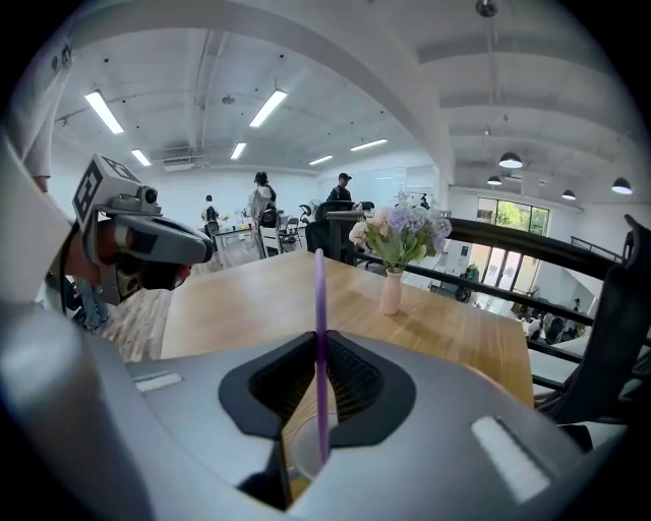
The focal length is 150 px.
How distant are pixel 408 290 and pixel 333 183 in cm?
625.5

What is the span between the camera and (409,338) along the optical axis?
0.331m

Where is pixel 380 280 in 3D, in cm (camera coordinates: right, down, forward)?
(23.8, 9.2, 62.9)

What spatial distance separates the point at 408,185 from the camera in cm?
448.2

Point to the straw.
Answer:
(318,305)

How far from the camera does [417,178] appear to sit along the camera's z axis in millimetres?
4240

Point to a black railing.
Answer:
[539, 243]

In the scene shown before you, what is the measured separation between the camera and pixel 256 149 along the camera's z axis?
4.864 meters

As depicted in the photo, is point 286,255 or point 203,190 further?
point 203,190

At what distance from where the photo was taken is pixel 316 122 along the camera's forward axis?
12.212 ft

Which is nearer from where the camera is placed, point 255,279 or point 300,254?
point 255,279

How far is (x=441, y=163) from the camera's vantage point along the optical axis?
3253 millimetres

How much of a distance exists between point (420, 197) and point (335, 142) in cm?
372.3

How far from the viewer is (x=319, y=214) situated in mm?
1093

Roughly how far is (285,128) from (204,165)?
10.014 feet

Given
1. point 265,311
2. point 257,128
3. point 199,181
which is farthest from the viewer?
point 199,181

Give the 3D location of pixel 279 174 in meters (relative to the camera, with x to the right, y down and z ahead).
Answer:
(-1.897, -3.492, 5.757)

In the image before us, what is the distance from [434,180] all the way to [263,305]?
5.489 meters

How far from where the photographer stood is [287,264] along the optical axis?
2.792 ft
